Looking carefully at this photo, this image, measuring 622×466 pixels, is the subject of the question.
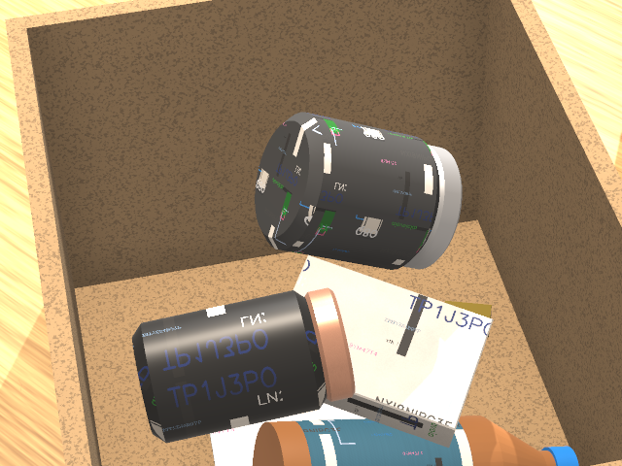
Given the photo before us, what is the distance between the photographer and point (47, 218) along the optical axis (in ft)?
2.907

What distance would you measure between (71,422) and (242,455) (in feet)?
0.846

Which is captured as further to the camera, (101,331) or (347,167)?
(101,331)

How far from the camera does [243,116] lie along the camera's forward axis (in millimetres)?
1081

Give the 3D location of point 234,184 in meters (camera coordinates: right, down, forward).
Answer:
(-0.049, -0.031, 1.119)

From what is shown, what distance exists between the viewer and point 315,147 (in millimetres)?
945

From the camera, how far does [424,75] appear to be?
42.83 inches

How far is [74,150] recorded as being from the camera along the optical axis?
1.071 m

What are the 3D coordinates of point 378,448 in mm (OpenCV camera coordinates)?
(36, 116, 934)

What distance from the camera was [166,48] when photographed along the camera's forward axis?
1032mm

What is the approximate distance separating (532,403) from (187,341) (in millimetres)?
280

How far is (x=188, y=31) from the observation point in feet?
3.368

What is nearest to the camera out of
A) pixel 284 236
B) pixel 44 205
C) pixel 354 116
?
pixel 44 205

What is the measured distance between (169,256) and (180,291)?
0.024 metres

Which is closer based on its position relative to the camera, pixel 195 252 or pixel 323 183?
pixel 323 183

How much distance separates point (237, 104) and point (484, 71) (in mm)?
158

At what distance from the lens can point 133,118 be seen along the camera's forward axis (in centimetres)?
106.4
